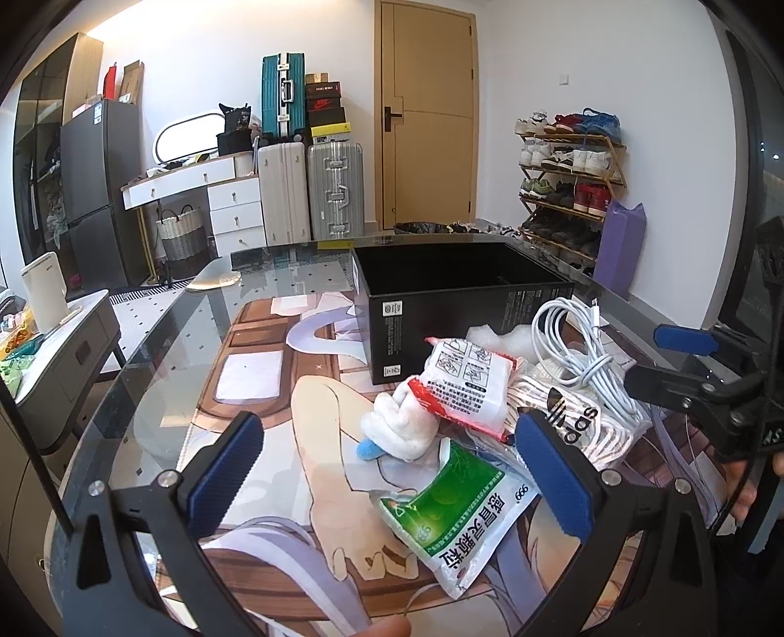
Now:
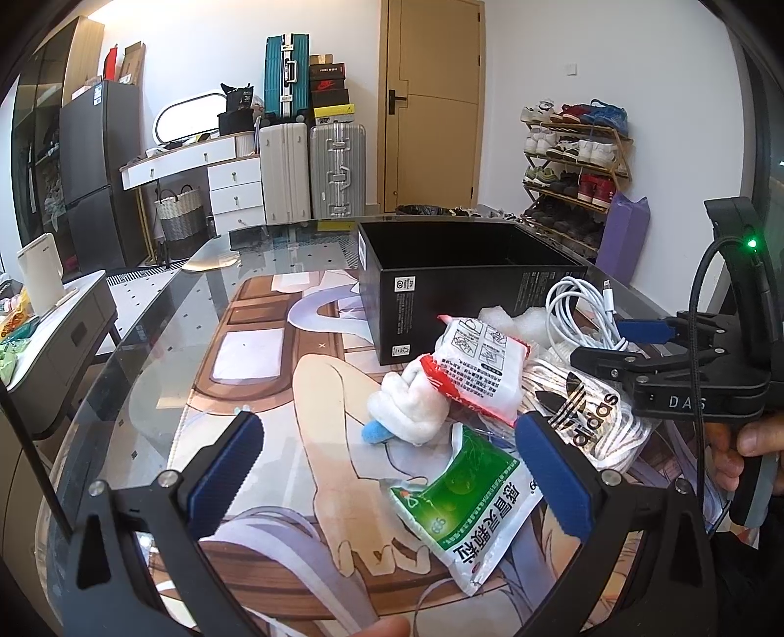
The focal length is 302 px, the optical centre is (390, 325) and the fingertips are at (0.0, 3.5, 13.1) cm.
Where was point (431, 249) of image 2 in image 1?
[421, 272]
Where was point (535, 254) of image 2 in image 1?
[526, 271]
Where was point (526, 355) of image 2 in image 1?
[511, 372]
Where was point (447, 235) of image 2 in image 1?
[437, 257]
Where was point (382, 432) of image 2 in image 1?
[375, 450]
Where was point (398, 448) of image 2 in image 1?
[389, 463]
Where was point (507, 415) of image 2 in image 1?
[494, 428]
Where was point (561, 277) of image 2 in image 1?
[547, 295]
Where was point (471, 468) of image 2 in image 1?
[456, 480]
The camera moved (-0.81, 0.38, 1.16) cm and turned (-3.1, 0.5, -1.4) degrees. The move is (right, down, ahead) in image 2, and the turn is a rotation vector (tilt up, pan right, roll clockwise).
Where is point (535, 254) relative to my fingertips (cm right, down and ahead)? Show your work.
In image 1: (526, 271)
Lens distortion: too large to triangulate
Estimated depth ~ 27.1 cm
Right of the camera ~ 14.5 cm
Down from the camera ~ -7.1 cm
Offset = (right, down, depth) - fingertips = (14.5, -7.1, 27.1) - (0.0, 3.5, 13.1) = (14.5, -10.6, 14.0) cm
Would closing now pinch that exact spot? no
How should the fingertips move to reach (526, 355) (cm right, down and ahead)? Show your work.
In image 1: (511, 372)
Lens distortion: too large to triangulate
Estimated depth ~ 17.1 cm
Right of the camera ~ 8.3 cm
Down from the camera ~ 1.8 cm
Offset = (right, down, depth) - fingertips = (8.3, 1.8, 17.1) - (0.0, 3.5, 13.1) = (8.3, -1.7, 4.0) cm
Would closing now pinch that exact spot? no
